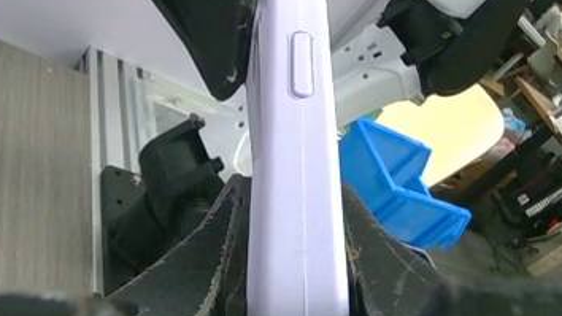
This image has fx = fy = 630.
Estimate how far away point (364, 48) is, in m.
0.55
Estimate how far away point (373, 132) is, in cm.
97.7
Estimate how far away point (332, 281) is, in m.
0.09
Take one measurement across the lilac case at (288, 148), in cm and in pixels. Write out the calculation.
True span ~ 1.4 cm
Edge pixels: (253, 149), (337, 148)
Span in the image = sqrt((337 - 253)**2 + (149 - 148)**2) = 84 px
